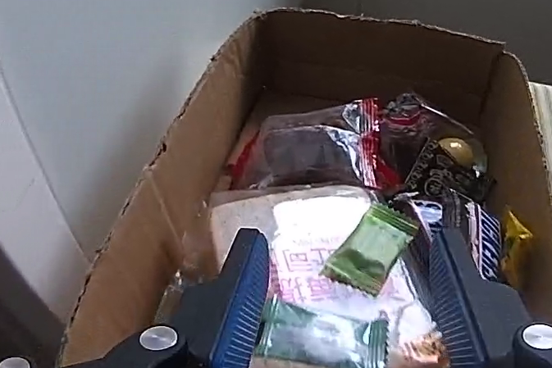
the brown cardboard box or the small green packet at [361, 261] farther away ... the brown cardboard box
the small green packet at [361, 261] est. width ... 2.2 cm
